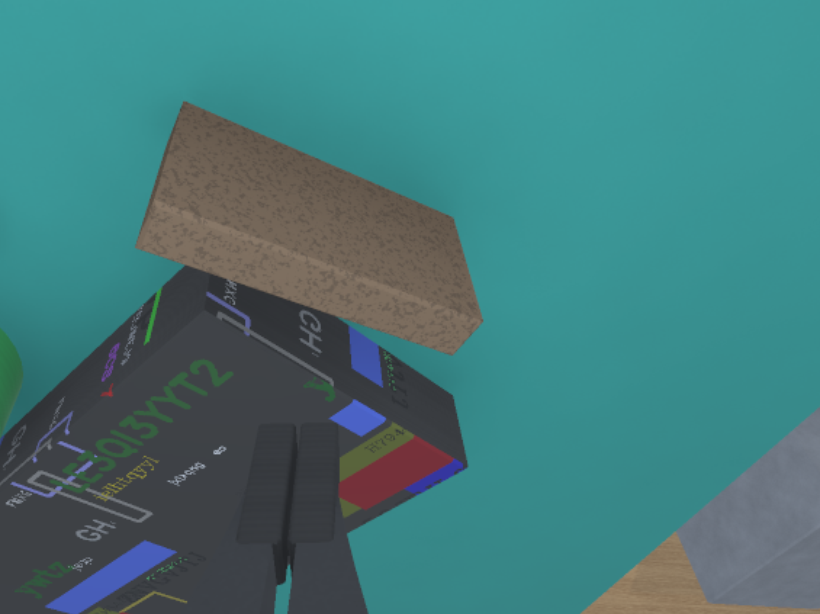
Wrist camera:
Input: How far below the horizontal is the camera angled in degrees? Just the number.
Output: 46
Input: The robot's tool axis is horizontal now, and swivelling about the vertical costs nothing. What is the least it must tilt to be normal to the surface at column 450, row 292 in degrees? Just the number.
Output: 0
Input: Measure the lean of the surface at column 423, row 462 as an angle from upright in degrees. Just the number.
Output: 90
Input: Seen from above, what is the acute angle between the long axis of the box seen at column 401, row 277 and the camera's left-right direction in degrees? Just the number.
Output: 32
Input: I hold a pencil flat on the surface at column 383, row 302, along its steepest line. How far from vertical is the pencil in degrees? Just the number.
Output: 90
